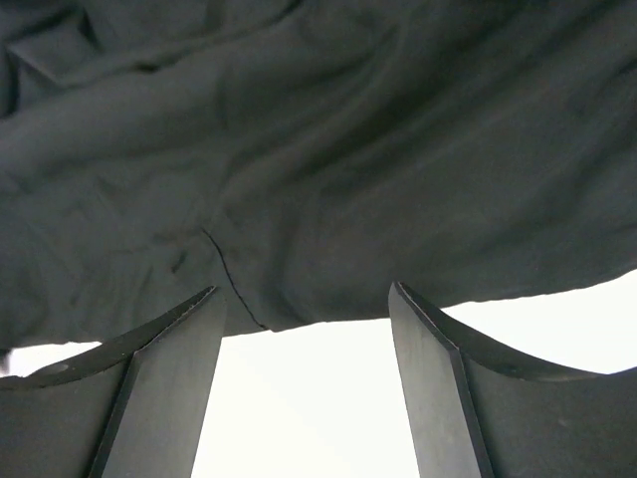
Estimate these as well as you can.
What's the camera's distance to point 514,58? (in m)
It's roughly 0.178 meters from the lens.
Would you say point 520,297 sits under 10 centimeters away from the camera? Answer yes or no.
no
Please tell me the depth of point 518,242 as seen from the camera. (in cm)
19.4 centimeters from the camera.
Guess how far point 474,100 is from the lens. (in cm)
Around 18.8 centimeters.
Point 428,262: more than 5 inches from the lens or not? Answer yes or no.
yes
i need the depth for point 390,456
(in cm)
Approximately 25.3 centimeters.
